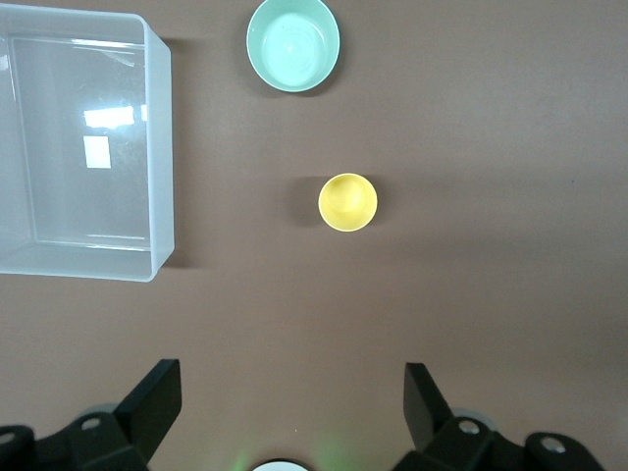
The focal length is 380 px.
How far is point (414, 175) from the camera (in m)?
0.575
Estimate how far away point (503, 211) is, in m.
0.590
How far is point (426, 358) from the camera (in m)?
0.651
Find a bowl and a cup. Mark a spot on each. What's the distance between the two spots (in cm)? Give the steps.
Bowl: at (292, 45), depth ≈ 52.7 cm
Cup: at (347, 200), depth ≈ 57.3 cm
Gap in the image plane ≈ 22.6 cm
Depth gap = 57.3 − 52.7 = 4.6 cm
Total distance = √(gap in the image plane² + depth gap²) = √(22.6² + 4.6²) = 23.1 cm
